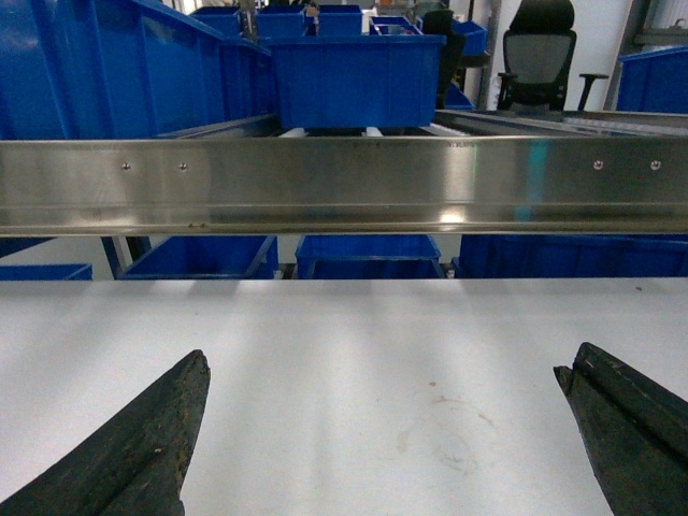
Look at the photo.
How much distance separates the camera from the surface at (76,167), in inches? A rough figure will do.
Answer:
16 in.
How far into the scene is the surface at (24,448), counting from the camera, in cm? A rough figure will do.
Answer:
32 cm.
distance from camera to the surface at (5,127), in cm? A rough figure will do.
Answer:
43 cm.
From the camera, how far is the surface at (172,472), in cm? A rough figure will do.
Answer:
8 cm.
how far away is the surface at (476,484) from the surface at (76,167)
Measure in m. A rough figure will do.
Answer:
0.45 m.
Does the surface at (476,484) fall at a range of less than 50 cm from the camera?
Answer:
Yes.
